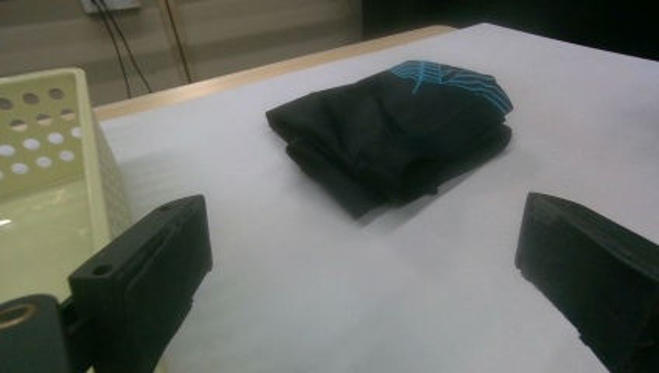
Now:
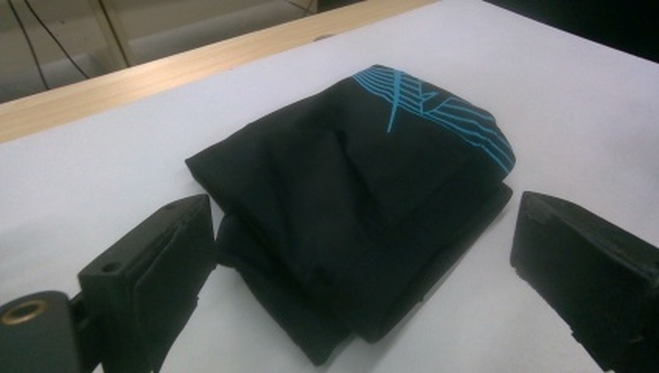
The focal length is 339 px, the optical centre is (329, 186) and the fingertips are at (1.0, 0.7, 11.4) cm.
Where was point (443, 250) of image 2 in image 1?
[454, 160]
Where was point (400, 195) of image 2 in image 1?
[421, 126]
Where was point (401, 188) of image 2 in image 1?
[422, 123]
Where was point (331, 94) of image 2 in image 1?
[372, 79]
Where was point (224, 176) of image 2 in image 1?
[295, 116]
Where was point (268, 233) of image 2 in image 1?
[326, 141]
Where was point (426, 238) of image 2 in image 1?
[439, 147]
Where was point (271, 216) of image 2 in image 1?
[328, 133]
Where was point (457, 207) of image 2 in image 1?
[464, 132]
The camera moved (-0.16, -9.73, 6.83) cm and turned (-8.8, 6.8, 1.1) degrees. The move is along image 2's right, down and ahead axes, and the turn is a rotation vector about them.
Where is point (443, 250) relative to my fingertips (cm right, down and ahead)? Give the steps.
In image 1: (454, 160)
Lens distortion: small
With the camera's turn undone = (454, 160) rotated by (8.8, -6.8, -1.1) degrees = (411, 106)
Disparity in y = 106 - 250 = -144 px
Pixels from centre = 106 - 186 = -80 px
Depth = (focal length * move down - pixels from centre * move ahead) / disparity = (339 * (-9.73) - (-80) * 6.83) / (-144) = (-3298.47 - (-546.4)) / (-144) = -2752.07 / (-144) = 19.1 cm
Right of the camera = (x - centre x) * depth / focal length = (443 - 329) * 19.1 / 339 = 6.4 cm
Down from the camera = (y - centre y) * depth / focal length = (250 - 186) * 19.1 / 339 = 3.6 cm
Offset = (right, down, depth) - fingertips = (6.4, 3.6, 19.1) - (1.0, 0.7, 11.4) = (5.4, 2.9, 7.7) cm
Would the fingertips close on that exact spot? no
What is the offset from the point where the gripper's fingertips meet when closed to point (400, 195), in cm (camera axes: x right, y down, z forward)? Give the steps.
In image 1: (421, 126)
Lens distortion: small
With the camera's turn undone = (421, 126) rotated by (8.8, -6.8, -1.1) degrees = (380, 71)
Disparity in y = 71 - 195 = -124 px
Pixels from centre = 71 - 186 = -115 px
Depth = (focal length * move down - pixels from centre * move ahead) / disparity = (339 * (-9.73) - (-115) * 6.83) / (-124) = (-3298.47 - (-785.45)) / (-124) = -2513.02 / (-124) = 20.3 cm
Right of the camera = (x - centre x) * depth / focal length = (400 - 329) * 20.3 / 339 = 4.3 cm
Down from the camera = (y - centre y) * depth / focal length = (195 - 186) * 20.3 / 339 = 0.5 cm
Offset = (right, down, depth) - fingertips = (4.3, 0.5, 20.3) - (1.0, 0.7, 11.4) = (3.3, -0.2, 8.9) cm
Would the fingertips close on that exact spot? no
